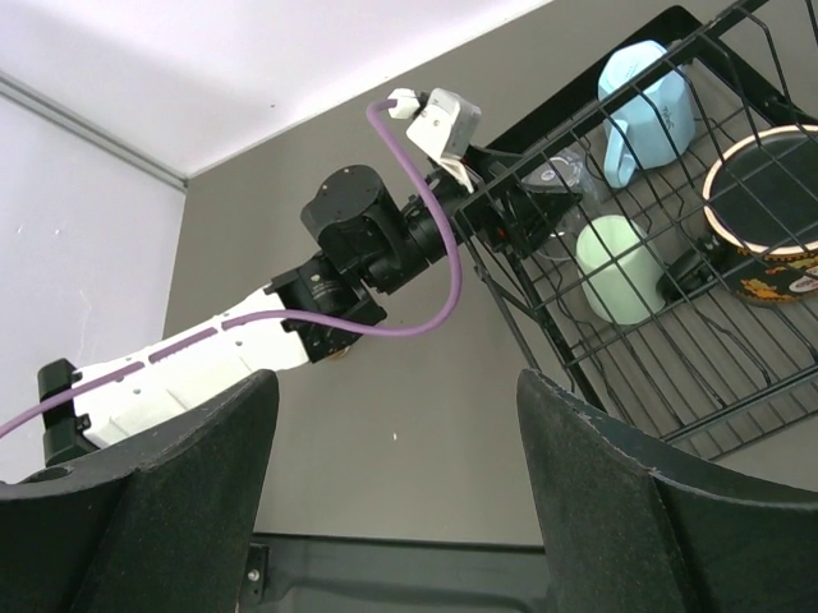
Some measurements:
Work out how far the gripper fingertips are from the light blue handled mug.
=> Something like 43.3 cm.
